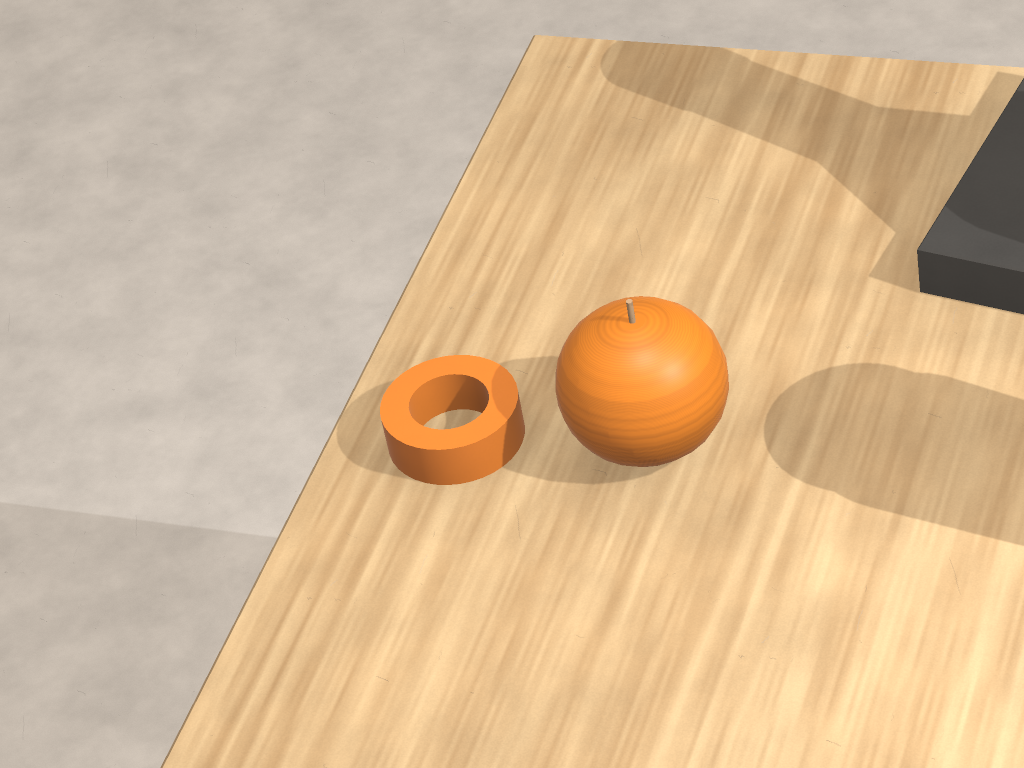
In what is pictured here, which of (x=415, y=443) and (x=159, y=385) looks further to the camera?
(x=159, y=385)

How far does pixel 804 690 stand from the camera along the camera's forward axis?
1.060 metres

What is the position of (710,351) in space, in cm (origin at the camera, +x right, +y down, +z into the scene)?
(7.5, -1.2, 113.0)

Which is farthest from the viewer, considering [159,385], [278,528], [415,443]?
[159,385]

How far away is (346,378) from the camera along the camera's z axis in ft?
8.273

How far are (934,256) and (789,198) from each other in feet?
0.311

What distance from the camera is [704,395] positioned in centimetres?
112.4

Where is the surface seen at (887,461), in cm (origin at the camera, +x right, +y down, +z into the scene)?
(14.3, 3.0, 114.0)

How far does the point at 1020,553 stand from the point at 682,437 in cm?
13.3

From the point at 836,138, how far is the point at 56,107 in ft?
5.574

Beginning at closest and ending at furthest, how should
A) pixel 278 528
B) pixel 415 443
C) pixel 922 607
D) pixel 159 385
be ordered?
pixel 922 607 → pixel 415 443 → pixel 278 528 → pixel 159 385

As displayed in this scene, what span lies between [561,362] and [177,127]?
1737 millimetres

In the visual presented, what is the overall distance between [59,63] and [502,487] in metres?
1.865

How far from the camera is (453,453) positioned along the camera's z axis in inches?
45.46

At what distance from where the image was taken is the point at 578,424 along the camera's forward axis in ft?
3.718

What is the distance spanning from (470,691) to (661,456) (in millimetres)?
121

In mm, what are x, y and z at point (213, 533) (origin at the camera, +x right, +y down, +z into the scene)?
(-240, 120, 2404)

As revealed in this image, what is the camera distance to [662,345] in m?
1.120

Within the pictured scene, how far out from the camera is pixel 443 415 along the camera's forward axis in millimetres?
1197

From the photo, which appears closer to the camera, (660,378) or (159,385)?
(660,378)

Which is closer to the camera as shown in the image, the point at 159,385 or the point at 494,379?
the point at 494,379

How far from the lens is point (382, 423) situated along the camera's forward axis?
3.842ft

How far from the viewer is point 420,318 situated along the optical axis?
1.244 meters
